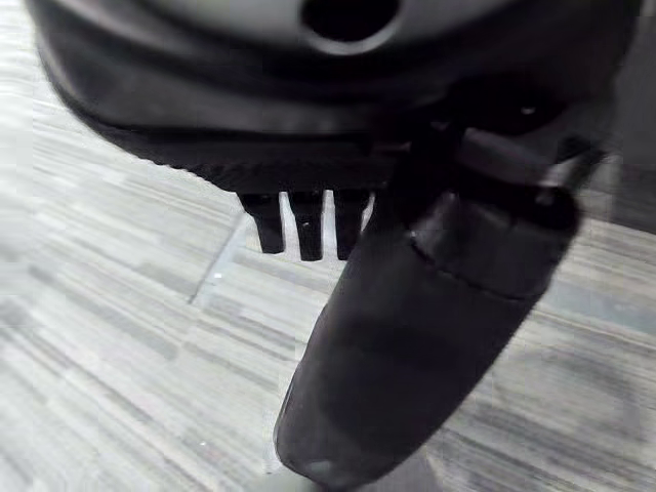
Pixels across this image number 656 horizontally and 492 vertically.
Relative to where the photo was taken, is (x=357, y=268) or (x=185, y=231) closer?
(x=357, y=268)

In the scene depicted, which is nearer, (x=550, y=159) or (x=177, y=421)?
(x=550, y=159)

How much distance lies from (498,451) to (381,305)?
1.724 ft

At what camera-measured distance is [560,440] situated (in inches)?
17.49

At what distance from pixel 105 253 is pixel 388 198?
89.3cm

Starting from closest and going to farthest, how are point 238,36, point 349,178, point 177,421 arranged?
point 238,36 → point 349,178 → point 177,421

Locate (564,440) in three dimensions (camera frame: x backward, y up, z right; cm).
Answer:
(-44.3, -26.1, 32.1)

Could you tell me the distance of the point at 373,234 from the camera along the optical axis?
0.065 m

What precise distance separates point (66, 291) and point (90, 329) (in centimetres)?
13.0

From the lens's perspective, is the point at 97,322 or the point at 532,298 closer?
the point at 532,298

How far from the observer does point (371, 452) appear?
88mm

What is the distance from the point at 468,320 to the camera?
0.061 metres

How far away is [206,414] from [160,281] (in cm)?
30.4

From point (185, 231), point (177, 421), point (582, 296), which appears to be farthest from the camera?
point (185, 231)

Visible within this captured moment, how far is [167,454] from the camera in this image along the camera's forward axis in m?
0.576

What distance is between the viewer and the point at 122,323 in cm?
68.2

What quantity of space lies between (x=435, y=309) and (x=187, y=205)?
0.794 m

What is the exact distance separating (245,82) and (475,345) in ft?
0.212

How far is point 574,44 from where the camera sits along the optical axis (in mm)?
62

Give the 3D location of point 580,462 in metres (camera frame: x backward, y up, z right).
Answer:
(-0.430, -0.286, 0.336)

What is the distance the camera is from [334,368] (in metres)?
0.079

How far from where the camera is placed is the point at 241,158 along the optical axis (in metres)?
0.059

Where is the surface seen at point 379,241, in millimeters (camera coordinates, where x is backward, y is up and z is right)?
(-62, 3, 8)
